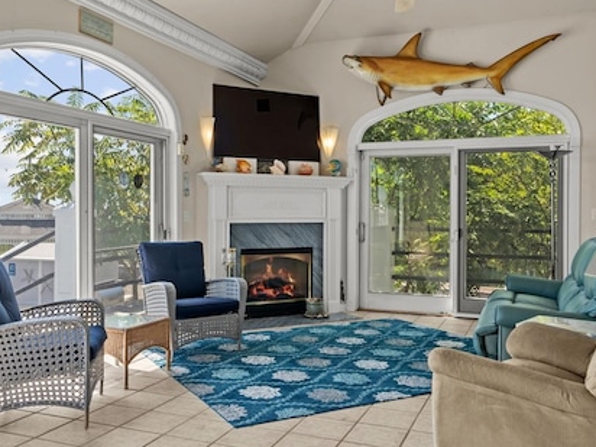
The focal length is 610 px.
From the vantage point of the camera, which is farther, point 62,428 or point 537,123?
point 537,123

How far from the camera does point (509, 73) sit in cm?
630

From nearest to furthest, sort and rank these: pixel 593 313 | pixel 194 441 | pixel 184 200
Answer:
pixel 194 441, pixel 593 313, pixel 184 200

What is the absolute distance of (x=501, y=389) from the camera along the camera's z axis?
226cm

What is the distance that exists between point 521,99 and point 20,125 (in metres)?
4.73

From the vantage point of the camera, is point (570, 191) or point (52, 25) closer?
point (52, 25)

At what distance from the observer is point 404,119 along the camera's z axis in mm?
6882

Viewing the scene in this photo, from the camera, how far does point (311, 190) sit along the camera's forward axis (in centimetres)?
678

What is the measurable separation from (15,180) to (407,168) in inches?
164

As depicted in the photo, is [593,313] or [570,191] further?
[570,191]

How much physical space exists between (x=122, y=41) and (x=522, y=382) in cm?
427

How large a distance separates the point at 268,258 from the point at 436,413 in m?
4.37

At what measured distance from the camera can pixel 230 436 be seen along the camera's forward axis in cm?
326

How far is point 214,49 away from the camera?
20.2 feet

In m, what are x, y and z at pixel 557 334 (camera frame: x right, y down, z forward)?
(1.16, 0.50, 2.77)

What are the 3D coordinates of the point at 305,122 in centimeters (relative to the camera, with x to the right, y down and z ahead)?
(9, -114, 684)

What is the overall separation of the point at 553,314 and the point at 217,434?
7.05 feet

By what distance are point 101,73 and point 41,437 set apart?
10.1 ft

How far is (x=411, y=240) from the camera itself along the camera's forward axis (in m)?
6.97

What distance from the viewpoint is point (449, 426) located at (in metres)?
2.37

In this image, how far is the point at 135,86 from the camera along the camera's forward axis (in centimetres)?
551

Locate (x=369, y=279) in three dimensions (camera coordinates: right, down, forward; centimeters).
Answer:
(83, 65, 716)

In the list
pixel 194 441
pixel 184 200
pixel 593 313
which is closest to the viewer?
pixel 194 441
